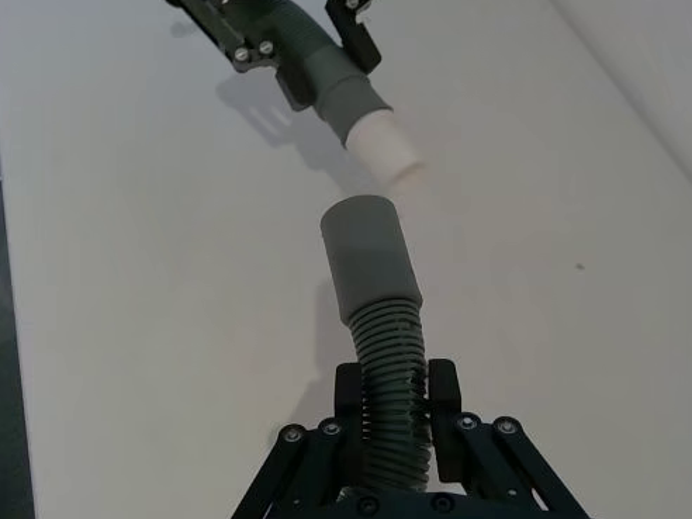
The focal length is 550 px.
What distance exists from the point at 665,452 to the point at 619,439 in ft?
0.093

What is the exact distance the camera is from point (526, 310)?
0.310 meters

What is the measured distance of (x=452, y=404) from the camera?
0.150 m

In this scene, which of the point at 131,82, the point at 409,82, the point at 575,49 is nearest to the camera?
the point at 131,82

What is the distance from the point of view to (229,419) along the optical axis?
0.240 meters

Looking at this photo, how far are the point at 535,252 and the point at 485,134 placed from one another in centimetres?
9.9

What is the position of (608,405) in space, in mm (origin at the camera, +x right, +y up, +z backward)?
(141, -79, -288)

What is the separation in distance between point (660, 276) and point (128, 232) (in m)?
0.320

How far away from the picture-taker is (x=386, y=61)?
40.3 cm

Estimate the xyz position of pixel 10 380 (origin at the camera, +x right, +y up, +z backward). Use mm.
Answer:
(-558, -202, -941)

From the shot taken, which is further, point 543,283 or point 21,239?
point 543,283

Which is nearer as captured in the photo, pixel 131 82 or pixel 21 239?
pixel 21 239

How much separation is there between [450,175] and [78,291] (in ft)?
0.739

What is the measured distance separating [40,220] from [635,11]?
18.50 inches

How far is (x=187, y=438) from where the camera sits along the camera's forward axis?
231 millimetres

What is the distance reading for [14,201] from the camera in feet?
0.873

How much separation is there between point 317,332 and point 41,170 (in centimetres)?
15.7

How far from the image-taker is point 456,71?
41.5cm

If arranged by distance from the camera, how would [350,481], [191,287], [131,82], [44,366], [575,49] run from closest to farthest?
[350,481] < [44,366] < [191,287] < [131,82] < [575,49]

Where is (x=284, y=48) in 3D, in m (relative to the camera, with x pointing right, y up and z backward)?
(-0.018, 0.063, -0.166)

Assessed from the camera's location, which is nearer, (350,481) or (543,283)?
(350,481)

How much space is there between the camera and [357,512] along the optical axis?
11.1 cm

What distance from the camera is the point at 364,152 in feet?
0.515
